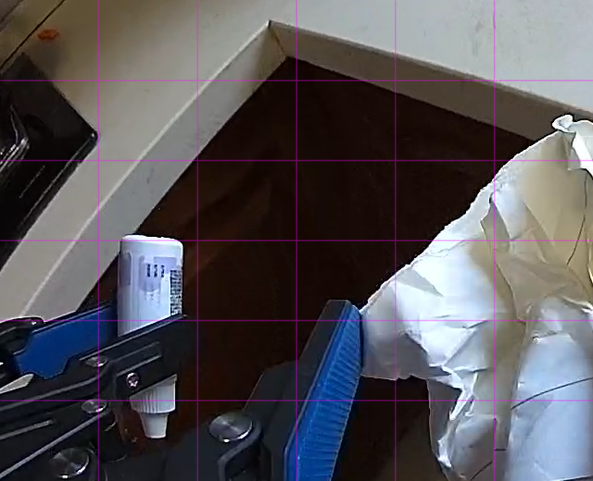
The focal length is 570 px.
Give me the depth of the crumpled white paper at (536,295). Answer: 4.4 inches
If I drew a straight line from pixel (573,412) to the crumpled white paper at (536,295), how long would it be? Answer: 1.1 inches
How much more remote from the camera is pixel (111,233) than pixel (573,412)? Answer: 13.1 inches
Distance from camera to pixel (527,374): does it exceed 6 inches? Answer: nope
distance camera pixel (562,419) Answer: 3.8 inches
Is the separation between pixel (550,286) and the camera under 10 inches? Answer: yep
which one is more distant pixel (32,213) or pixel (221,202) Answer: pixel (221,202)
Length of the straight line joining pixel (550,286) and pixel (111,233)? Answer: 14.6 inches
